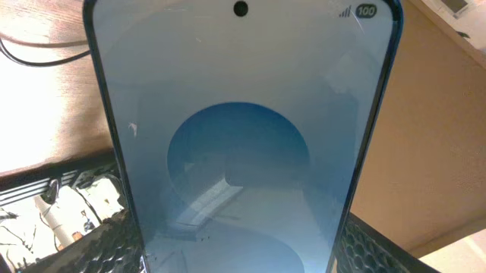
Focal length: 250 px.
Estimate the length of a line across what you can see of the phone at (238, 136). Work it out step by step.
Physical span ≈ 7.4 cm
Opposite edges: (112, 136), (370, 136)
Span in pixels = 370 - 112 = 258 px
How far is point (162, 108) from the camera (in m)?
0.066
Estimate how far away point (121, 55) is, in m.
0.062
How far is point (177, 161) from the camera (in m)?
0.073
